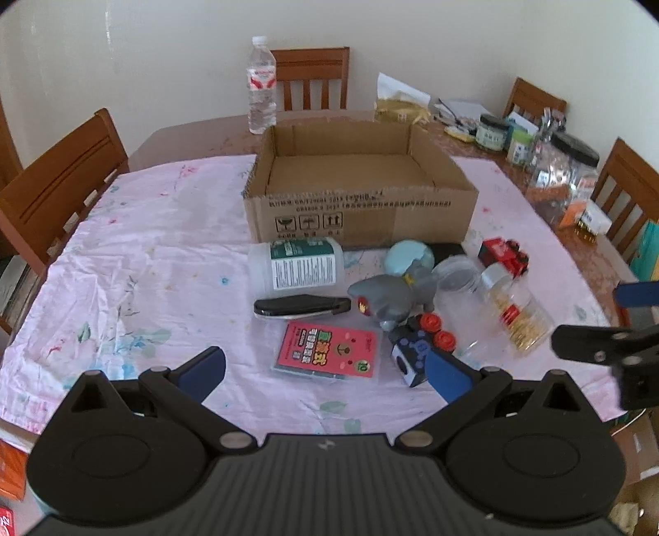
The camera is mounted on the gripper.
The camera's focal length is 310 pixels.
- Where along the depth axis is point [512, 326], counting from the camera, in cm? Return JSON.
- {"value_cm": 24.1}
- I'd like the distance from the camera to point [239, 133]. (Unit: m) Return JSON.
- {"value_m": 0.613}
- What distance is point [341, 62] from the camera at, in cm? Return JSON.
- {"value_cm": 109.3}
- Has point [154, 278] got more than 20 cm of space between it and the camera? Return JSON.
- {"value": true}
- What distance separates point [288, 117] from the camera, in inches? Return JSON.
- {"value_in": 26.9}
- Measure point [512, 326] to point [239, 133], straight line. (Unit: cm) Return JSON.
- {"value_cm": 63.4}
